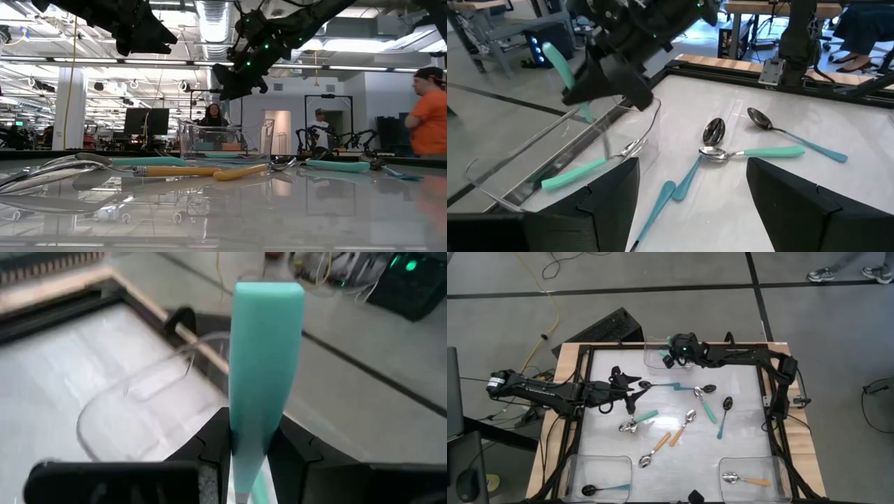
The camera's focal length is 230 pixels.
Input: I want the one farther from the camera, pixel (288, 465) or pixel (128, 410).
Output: pixel (128, 410)
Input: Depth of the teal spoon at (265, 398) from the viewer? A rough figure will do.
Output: 7 centimeters
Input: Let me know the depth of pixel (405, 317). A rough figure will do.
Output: 204 centimeters
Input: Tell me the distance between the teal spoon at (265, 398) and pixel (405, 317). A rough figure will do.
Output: 261 centimeters
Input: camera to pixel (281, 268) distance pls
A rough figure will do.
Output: 254 centimeters
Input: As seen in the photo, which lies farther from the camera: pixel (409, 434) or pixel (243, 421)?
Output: pixel (409, 434)
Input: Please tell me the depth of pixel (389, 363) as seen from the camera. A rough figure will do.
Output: 164 centimeters
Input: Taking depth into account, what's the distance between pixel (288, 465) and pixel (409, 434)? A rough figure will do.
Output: 159 centimeters
